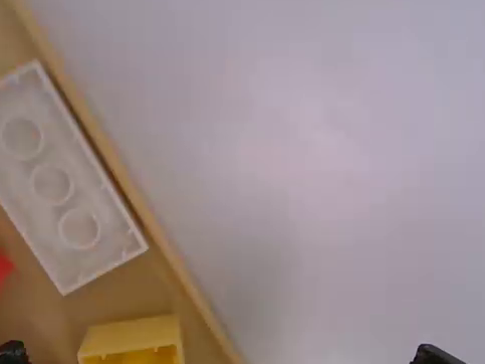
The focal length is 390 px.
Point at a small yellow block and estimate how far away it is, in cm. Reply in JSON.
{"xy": [132, 360], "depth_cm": 12.6}
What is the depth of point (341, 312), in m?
0.155
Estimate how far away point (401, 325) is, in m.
0.159
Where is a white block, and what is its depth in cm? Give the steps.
Location: (15, 129)
Endpoints: (3, 205), (91, 151)
Span in pixels = √((91 - 3)² + (205 - 151)²) = 103 px
Real span ≈ 3.2 cm
Distance from the camera = focal length × real span / span in pixels = 390 × 3.2 / 103 = 12.1 cm
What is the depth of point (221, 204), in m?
0.141
